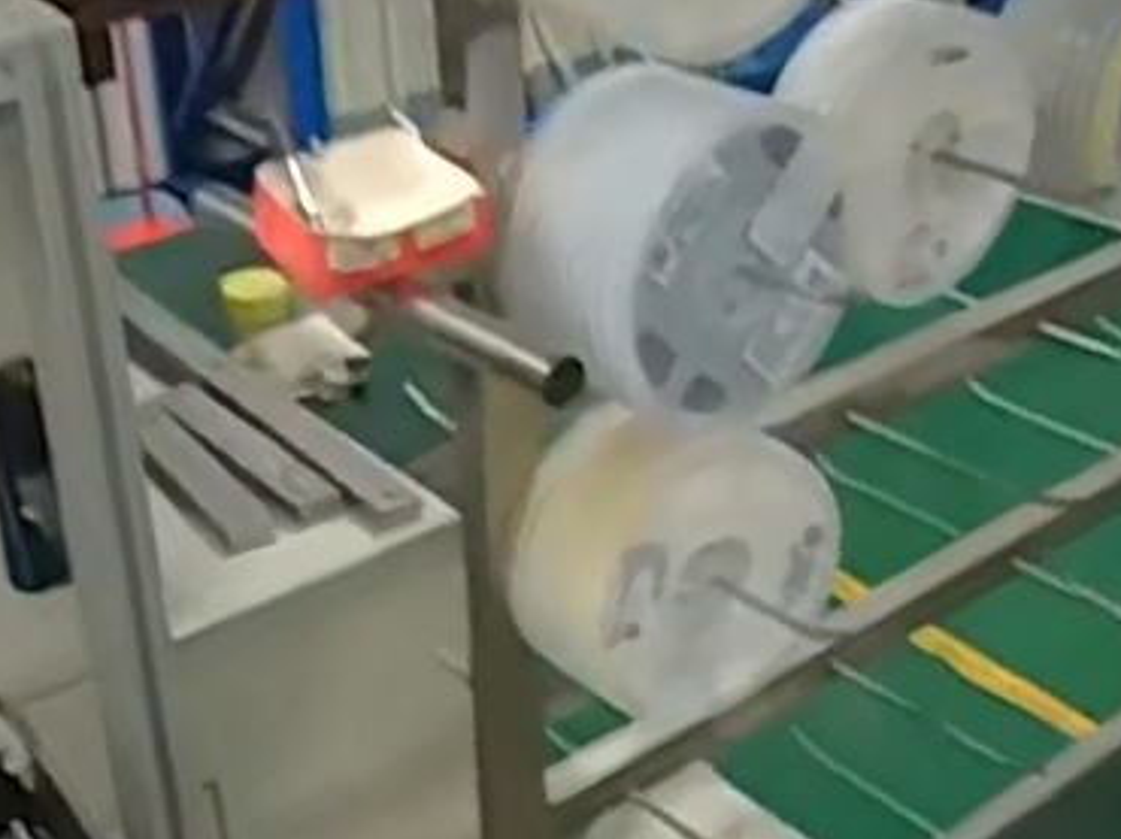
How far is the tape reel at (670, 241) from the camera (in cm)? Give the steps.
Edge pixels: (670, 68), (670, 413)
Real size ≈ 18.2 cm
Size in the image = 413 - 68 = 345 px
Focal length ≈ 1850 px
Depth = focal length · real size / size in the image = 1850 · 18.2 / 345 = 97.6 cm
